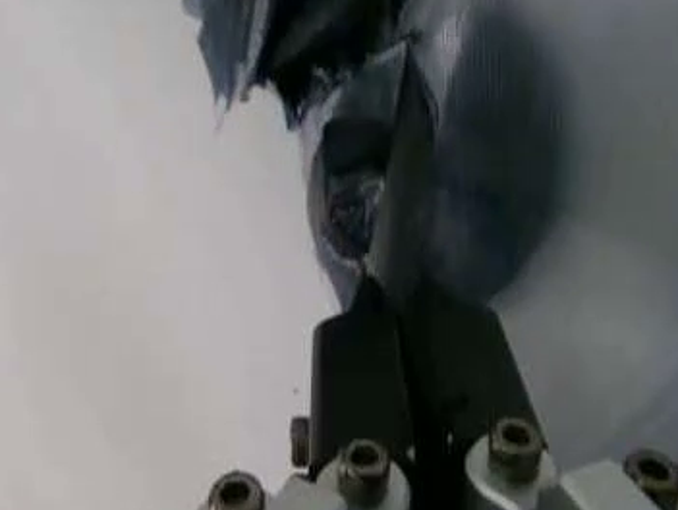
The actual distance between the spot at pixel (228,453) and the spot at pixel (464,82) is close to 8.0 inches.
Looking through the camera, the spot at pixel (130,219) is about 11.3 inches away.
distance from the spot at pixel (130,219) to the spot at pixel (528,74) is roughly 8.0 inches
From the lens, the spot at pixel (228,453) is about 11.9 inches away.
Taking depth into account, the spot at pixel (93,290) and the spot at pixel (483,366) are 10.6 inches apart.
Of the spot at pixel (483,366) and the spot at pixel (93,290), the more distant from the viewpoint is the spot at pixel (93,290).
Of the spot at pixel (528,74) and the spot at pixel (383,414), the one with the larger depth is the spot at pixel (528,74).
